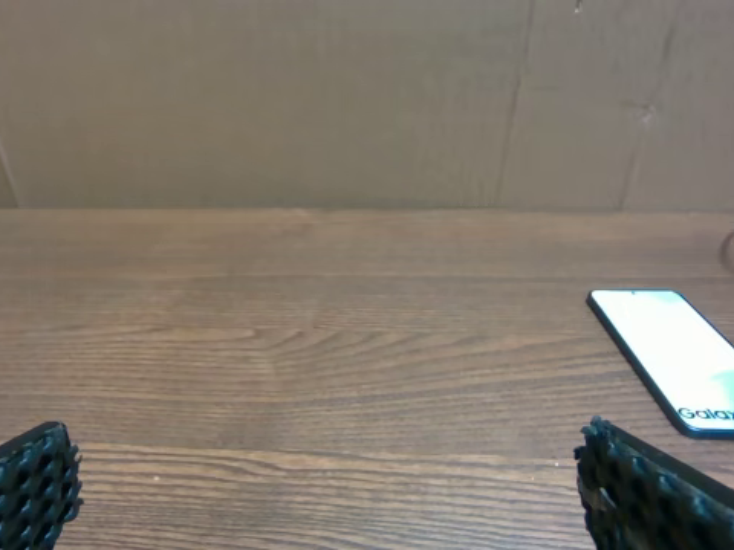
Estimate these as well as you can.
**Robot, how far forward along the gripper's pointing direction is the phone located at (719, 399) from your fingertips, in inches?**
approximately 6.8 inches

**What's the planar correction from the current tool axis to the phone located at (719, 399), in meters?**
0.255 meters to the right, 0.134 meters down

